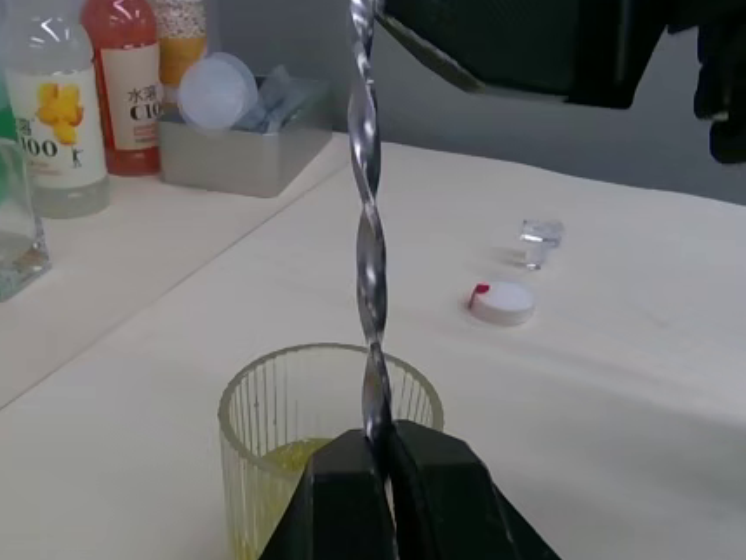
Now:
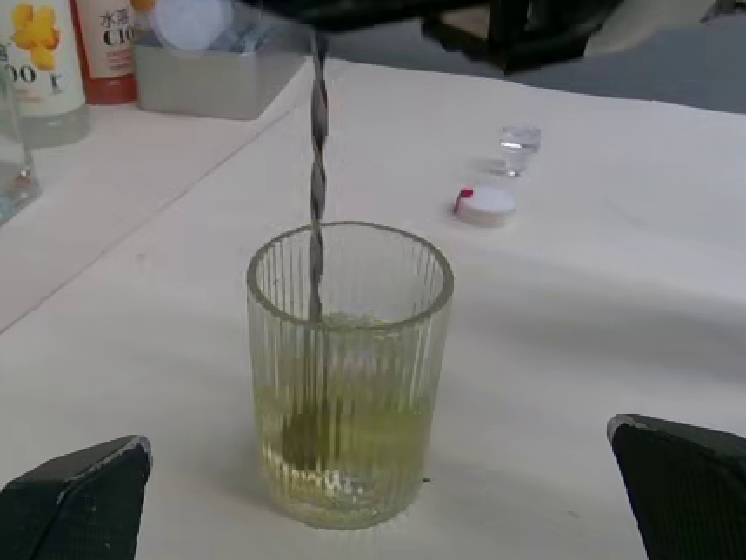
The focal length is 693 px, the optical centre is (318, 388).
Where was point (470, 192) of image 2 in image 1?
[486, 287]
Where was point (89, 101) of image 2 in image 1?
[112, 173]
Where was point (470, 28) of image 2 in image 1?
moved
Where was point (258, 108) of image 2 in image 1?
[279, 186]
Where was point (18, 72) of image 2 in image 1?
[40, 146]
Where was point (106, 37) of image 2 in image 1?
[133, 112]
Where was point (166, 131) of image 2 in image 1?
[184, 206]
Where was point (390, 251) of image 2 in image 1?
hidden
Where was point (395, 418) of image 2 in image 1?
out of view
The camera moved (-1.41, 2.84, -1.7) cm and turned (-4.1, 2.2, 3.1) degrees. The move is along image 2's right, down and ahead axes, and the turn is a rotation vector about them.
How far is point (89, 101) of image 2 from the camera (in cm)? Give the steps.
Same point in image 1: (112, 173)
Lens distortion: small
Corrected for the turn = (112, 173) rotated by (4.1, -2.2, -3.1) degrees = (64, 127)
Disparity in y = 127 − 101 = 26 px
Pixels from centre = 127 − 388 = -261 px
Depth = (focal length × move down − pixels from centre × move ahead) / disparity = (693 × 2.84 − (-261) × (-1.7)) / 26 = (1968.12 − 443.7) / 26 = 1524.42 / 26 = 58.6 cm
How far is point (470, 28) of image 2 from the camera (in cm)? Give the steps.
Same point in image 1: it moved, so can't triangulate
Depth ≈ 17.3 cm
